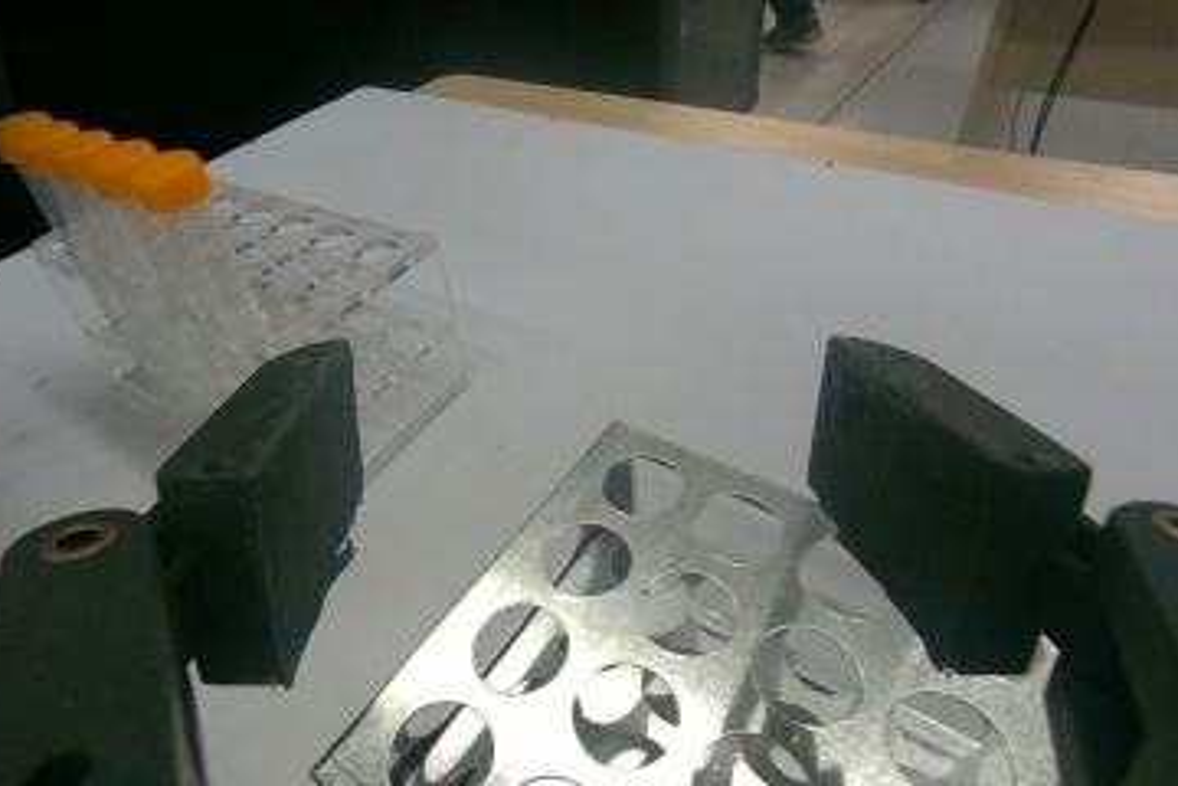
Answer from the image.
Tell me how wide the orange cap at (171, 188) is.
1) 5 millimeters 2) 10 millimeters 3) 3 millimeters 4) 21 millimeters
4) 21 millimeters
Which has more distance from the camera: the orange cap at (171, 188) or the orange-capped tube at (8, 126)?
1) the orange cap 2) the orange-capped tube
2) the orange-capped tube
